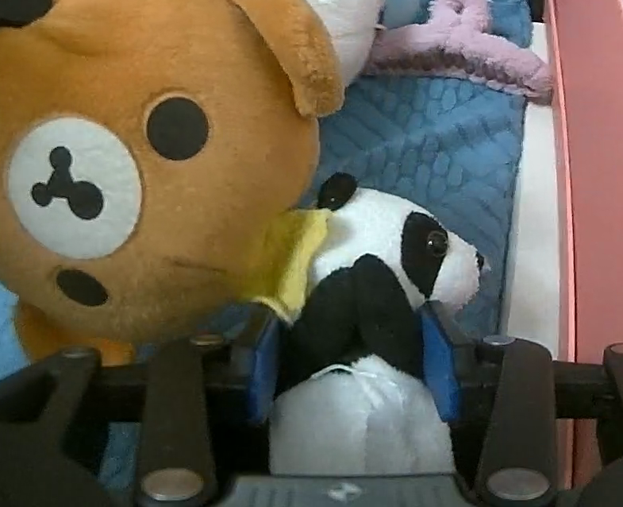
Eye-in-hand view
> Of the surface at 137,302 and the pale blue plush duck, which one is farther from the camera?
pale blue plush duck not visible
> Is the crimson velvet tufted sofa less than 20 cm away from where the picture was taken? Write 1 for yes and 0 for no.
no crimson velvet tufted sofa in this image
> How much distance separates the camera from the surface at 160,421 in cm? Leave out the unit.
7.2
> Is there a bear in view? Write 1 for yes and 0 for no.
1
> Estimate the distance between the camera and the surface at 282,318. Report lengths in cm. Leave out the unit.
12.5
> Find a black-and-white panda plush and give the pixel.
378,270
